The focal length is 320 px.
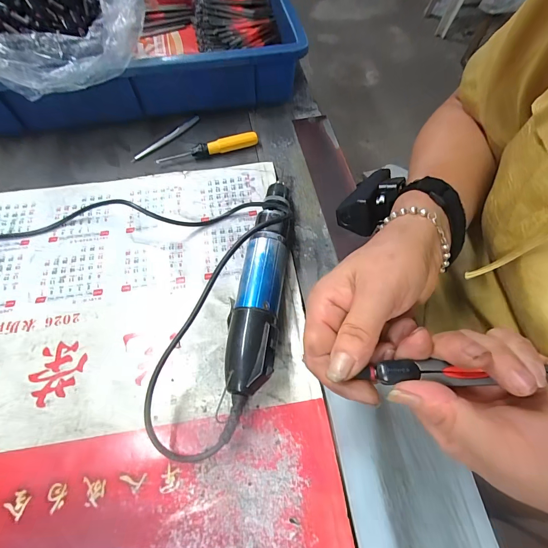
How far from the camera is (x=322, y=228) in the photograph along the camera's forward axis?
35.1 centimetres

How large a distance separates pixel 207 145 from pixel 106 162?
131 millimetres

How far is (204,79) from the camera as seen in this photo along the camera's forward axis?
1.277 ft

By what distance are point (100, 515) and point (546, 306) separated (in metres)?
0.339

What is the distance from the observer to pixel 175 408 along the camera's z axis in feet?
0.875

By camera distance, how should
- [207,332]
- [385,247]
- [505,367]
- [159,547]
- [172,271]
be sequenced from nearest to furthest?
[505,367] → [385,247] → [159,547] → [207,332] → [172,271]

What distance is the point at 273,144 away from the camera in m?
0.416

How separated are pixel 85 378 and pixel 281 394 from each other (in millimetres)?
171

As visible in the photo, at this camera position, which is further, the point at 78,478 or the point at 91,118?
the point at 91,118

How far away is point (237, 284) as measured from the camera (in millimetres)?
320

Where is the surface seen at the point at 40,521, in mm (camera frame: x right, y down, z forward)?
(-168, 178, 231)

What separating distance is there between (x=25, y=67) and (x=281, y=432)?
1.390 feet

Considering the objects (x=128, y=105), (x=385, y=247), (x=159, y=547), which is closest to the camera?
(x=385, y=247)

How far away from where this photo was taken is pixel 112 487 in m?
0.241

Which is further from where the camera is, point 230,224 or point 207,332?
point 230,224

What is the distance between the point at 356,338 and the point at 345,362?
0.015 m

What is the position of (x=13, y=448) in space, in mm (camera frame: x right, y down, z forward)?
(-206, 138, 254)

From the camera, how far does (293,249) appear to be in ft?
1.111

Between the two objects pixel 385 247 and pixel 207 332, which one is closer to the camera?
pixel 385 247

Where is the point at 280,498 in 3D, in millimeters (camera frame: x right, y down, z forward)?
(5, 165, 236)

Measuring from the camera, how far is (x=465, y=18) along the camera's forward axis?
181.3cm

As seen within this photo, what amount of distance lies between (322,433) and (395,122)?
1.597 meters

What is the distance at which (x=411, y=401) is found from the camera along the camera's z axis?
0.172 m
